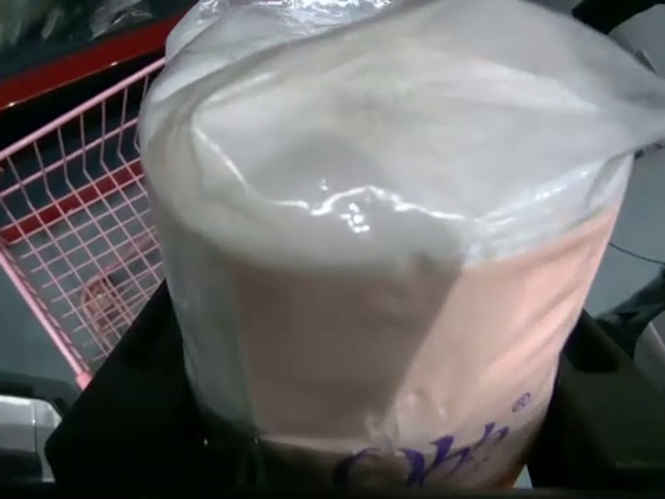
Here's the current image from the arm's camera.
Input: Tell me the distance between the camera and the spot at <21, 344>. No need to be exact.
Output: 101 centimetres
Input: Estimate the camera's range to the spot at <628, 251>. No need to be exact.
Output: 163 centimetres
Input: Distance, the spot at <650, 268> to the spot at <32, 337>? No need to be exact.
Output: 195 centimetres
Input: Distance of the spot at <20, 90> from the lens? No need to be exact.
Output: 68 centimetres
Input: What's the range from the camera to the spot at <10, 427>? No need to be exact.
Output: 78 centimetres
